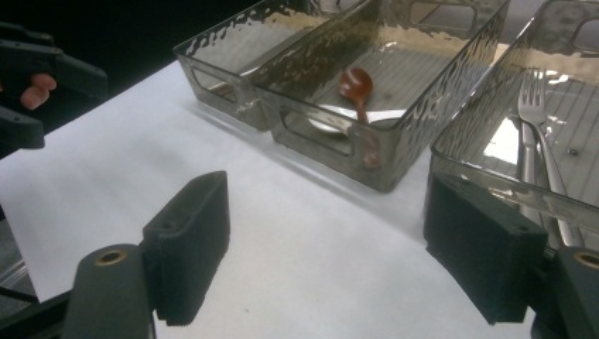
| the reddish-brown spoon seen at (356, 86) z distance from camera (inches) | 14.2 |
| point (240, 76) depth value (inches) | 12.4 |
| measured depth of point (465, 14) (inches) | 14.8 |
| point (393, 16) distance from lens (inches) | 17.0 |
